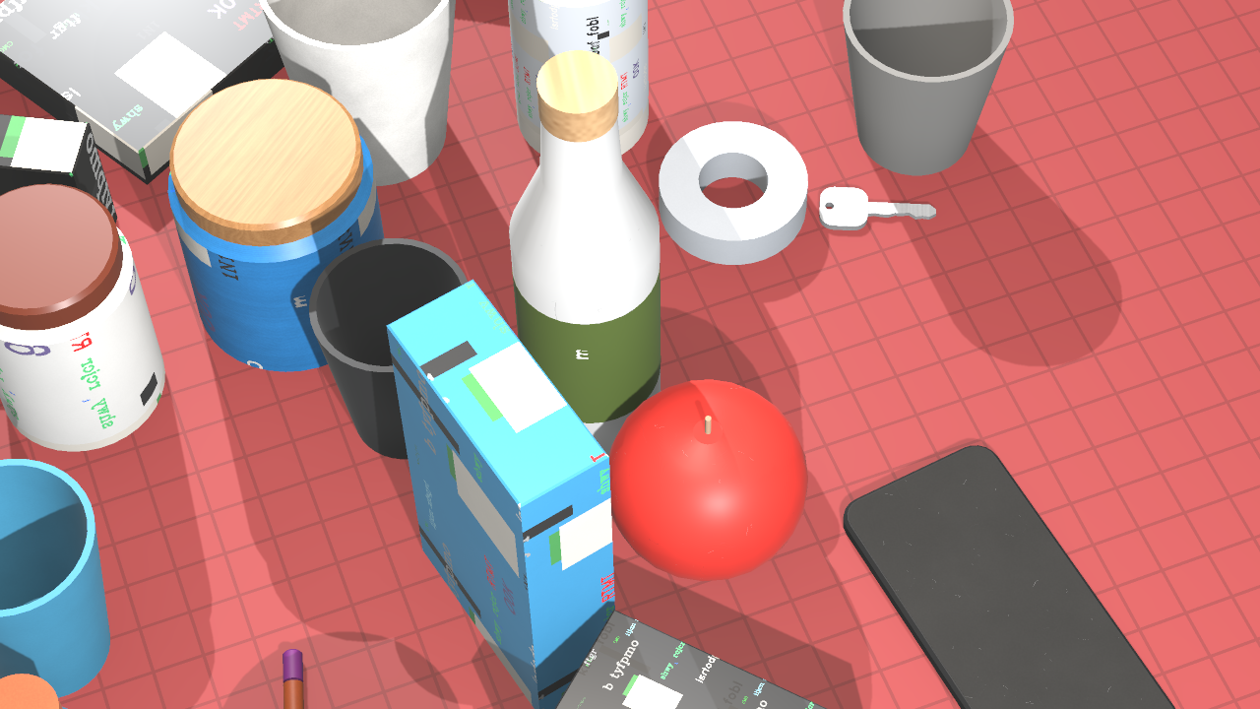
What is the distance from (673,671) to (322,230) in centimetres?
24.4

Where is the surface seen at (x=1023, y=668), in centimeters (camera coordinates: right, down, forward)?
(16.2, 12.9, 108.8)

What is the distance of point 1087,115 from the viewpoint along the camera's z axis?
4.120 ft

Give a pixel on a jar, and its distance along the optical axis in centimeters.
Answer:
[269,213], 109.4 centimeters

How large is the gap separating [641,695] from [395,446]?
19.3 cm

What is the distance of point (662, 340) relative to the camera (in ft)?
3.901

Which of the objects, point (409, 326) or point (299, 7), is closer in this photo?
point (409, 326)

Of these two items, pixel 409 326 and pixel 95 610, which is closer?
pixel 409 326

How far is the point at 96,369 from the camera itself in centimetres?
111.0

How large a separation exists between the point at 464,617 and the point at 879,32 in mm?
340

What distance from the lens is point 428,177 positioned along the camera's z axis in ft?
4.071

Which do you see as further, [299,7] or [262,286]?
[299,7]

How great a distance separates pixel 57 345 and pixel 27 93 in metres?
0.223

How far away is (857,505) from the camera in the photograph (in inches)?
44.55

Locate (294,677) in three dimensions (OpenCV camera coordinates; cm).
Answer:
(-13.8, 13.3, 109.1)

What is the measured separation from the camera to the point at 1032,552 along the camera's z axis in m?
1.118

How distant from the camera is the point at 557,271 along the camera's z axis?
1.033 metres

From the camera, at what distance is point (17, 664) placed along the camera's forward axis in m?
1.058
